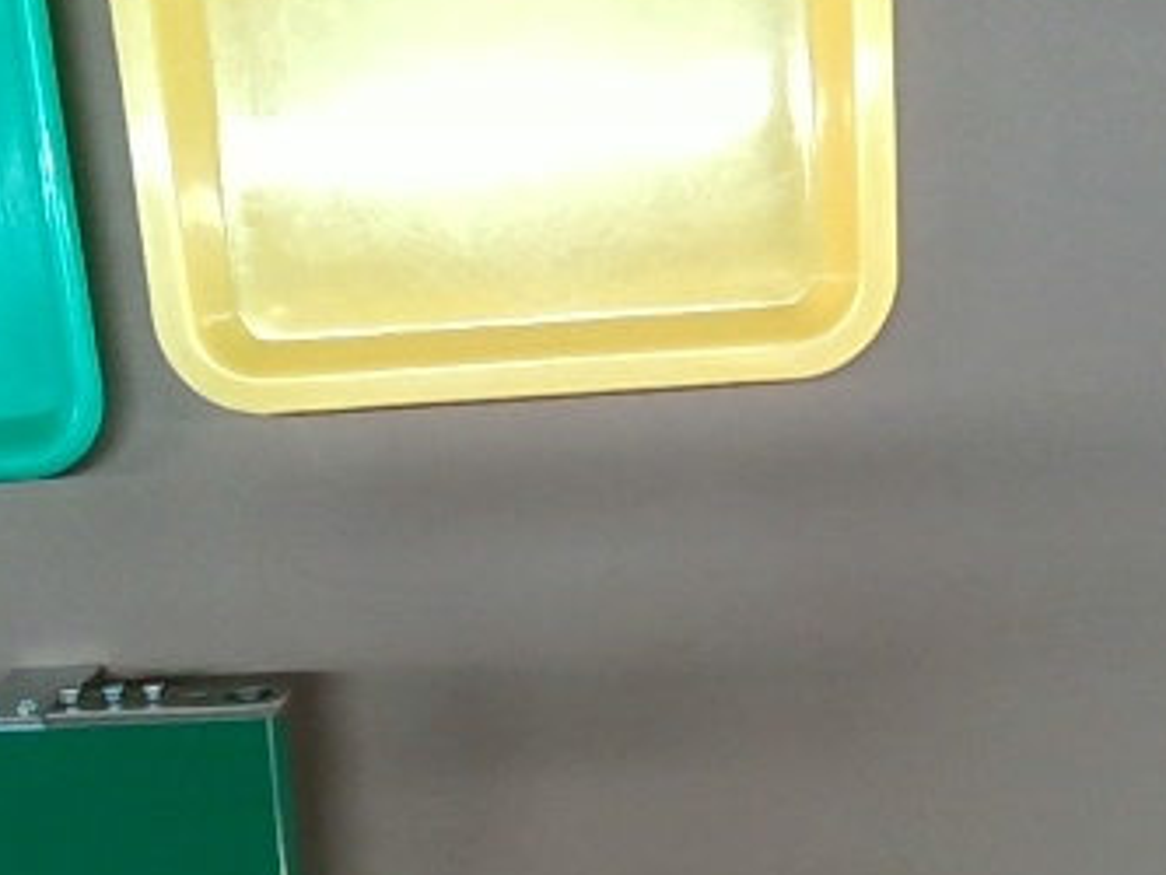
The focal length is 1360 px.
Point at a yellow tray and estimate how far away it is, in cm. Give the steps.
Pixel: (509, 29)
Edge pixels: (124, 69), (891, 51)
Span in pixels = sqrt((891 - 124)^2 + (69 - 51)^2) = 767 px
Actual span: about 26.3 cm
Depth = focal length * actual span / span in pixels = 1360 * 26.3 / 767 = 46.6 cm
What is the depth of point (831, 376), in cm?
51.5
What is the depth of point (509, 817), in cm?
55.3
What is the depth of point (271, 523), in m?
0.524
